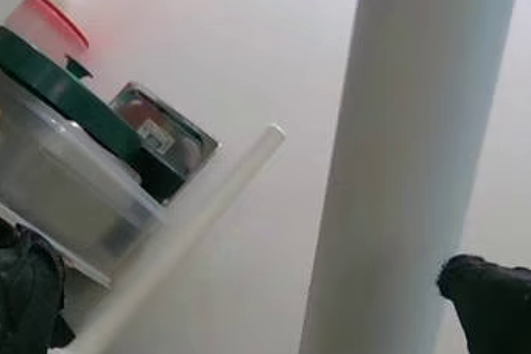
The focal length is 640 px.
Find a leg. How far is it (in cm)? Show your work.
Position in the image: (416, 169)
Endpoints: (331, 166), (470, 194)
Span in pixels = √((470 − 331)² + (194 − 166)²) = 142 px
True span ≈ 2.4 cm
Distance = focal length × true span ÷ span in pixels = 640 × 2.4 ÷ 142 = 10.8 cm
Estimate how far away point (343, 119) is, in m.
0.11
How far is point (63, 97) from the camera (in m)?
0.88
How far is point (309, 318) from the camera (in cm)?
11.8
